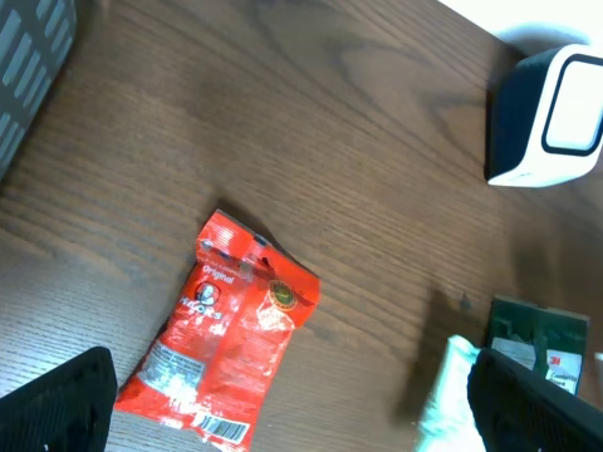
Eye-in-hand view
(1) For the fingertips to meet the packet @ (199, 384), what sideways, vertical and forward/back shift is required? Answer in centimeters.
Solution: 6.5cm left, then 16.2cm down, then 14.5cm forward
